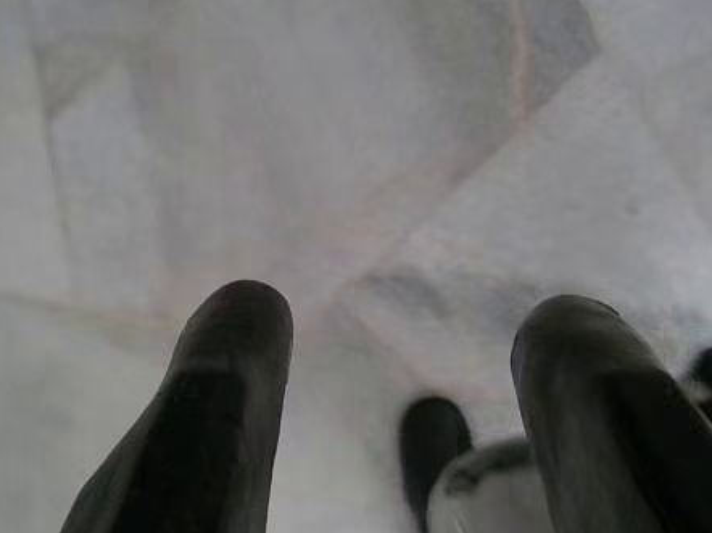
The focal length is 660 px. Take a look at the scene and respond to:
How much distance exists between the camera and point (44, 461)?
635 millimetres

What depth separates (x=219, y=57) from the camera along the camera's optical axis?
0.67m

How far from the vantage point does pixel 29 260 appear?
0.65 m

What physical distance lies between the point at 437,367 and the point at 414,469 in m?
0.10

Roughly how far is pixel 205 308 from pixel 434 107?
0.59 m

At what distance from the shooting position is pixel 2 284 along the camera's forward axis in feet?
2.14

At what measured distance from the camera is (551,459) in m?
0.09

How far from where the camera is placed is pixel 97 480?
2.58 inches

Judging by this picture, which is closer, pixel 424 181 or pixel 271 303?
pixel 271 303

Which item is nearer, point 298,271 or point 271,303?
point 271,303

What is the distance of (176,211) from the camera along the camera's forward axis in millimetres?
656

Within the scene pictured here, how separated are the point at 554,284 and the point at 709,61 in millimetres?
270

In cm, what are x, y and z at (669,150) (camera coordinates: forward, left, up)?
(64.9, -30.8, 11.4)

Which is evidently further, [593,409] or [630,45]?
[630,45]

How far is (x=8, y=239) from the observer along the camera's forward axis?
2.154 ft

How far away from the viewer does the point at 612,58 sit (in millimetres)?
658

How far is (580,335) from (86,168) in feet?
2.16

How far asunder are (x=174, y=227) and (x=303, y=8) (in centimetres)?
25.4

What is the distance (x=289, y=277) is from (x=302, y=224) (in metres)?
0.05

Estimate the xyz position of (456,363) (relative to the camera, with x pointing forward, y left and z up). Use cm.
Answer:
(63.4, -9.8, -9.4)

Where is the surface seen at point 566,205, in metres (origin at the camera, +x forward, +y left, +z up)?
(0.646, -0.206, 0.059)

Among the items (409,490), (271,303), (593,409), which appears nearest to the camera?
(593,409)

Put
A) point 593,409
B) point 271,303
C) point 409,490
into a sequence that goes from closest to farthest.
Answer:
point 593,409, point 271,303, point 409,490
